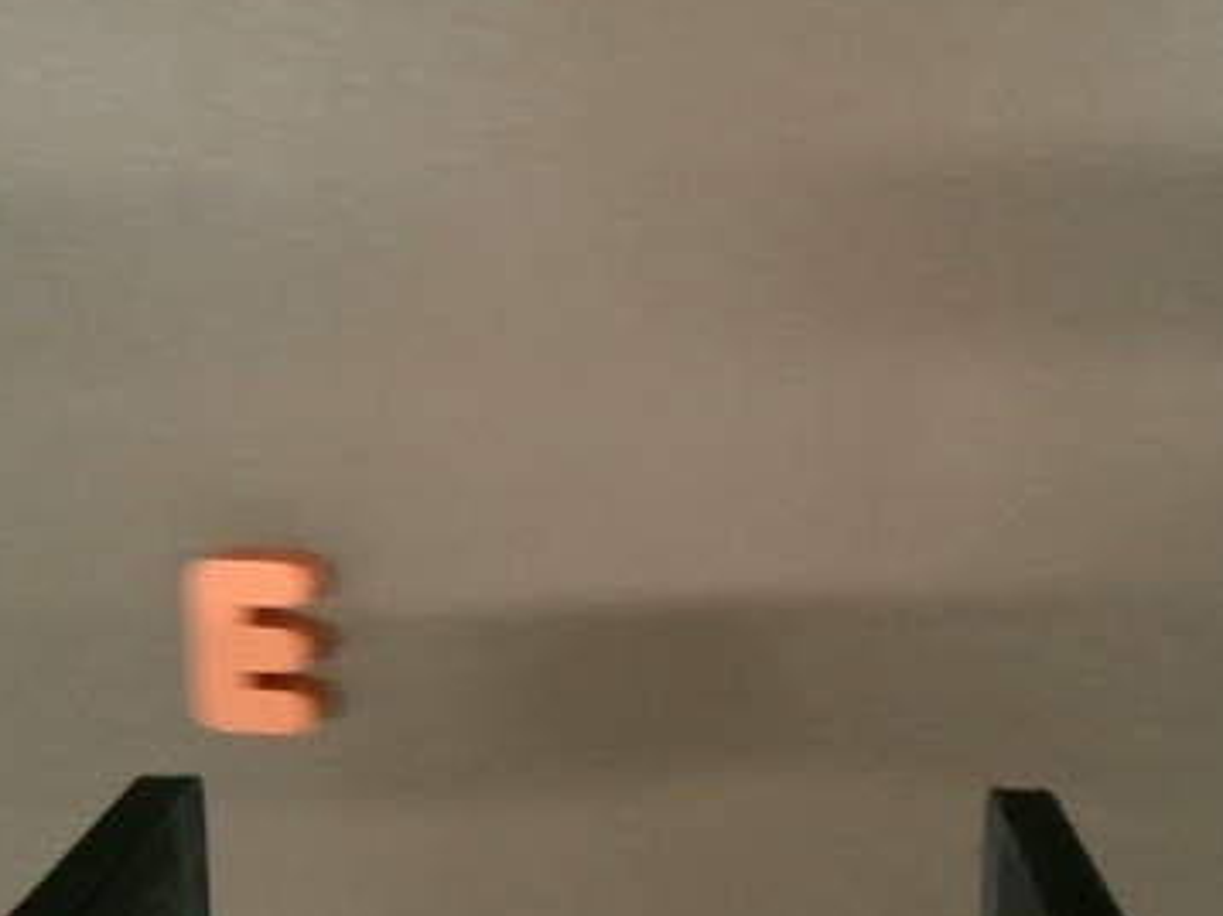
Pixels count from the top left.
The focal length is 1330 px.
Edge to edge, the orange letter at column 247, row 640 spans 0.8 in.
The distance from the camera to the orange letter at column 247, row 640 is 9.0 in.
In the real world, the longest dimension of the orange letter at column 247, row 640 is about 1.3 in.
